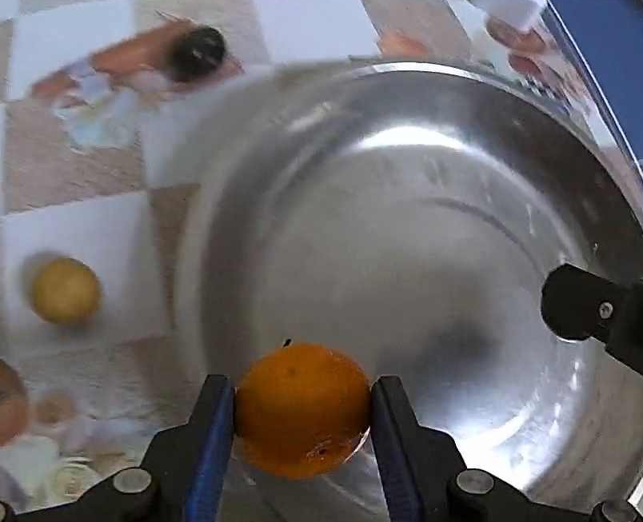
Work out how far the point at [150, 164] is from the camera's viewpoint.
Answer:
7.9 in
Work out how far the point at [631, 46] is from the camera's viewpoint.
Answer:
13.5 in
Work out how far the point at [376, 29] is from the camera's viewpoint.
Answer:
10.2 in
